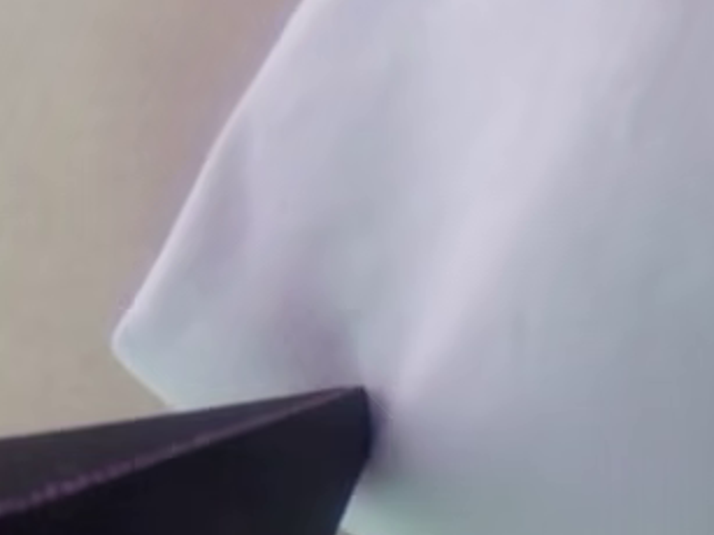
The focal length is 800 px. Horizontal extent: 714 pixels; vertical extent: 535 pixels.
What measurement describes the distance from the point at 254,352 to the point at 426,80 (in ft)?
0.16

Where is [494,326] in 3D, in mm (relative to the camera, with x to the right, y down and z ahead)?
(19, 8, 113)

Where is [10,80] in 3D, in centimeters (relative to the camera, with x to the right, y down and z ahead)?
(-8.0, -3.8, 16.4)

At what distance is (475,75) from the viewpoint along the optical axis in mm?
117

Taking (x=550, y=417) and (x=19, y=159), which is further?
(x=19, y=159)

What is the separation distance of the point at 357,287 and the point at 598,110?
0.147 feet

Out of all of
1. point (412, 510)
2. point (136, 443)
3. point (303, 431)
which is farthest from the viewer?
point (412, 510)

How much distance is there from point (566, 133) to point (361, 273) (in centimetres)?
3.7

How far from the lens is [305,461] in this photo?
3.84 inches

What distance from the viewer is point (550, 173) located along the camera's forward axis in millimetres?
111

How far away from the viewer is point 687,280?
0.11 metres

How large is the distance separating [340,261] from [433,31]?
3.8 centimetres

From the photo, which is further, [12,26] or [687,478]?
[12,26]

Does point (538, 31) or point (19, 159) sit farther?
point (19, 159)

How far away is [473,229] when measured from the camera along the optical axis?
0.378 feet

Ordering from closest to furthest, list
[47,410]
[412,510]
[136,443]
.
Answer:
[136,443] → [412,510] → [47,410]

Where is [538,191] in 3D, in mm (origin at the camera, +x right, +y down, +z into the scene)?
(26, -11, 111)

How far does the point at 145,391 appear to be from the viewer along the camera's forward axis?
0.525 feet

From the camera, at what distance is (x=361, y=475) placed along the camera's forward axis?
4.74 inches

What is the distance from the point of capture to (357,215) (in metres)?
0.12

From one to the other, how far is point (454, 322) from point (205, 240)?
0.144ft

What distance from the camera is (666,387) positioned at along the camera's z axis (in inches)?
4.25
